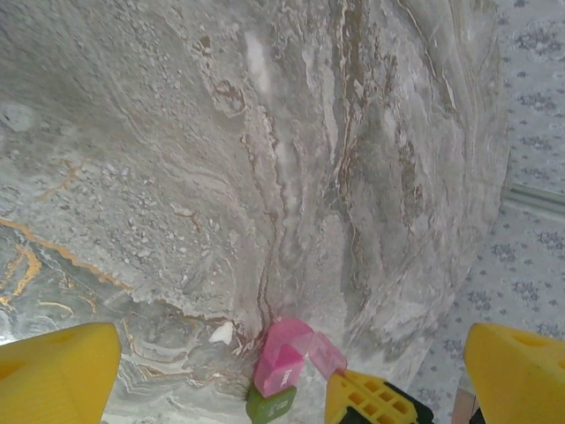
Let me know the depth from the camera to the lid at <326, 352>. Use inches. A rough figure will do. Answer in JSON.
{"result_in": 11}
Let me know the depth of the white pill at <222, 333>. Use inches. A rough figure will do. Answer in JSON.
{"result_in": 10}
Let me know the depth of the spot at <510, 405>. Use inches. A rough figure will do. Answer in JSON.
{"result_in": 3}
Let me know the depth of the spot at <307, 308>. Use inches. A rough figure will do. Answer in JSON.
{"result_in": 12}
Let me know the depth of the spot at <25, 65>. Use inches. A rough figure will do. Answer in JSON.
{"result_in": 5}
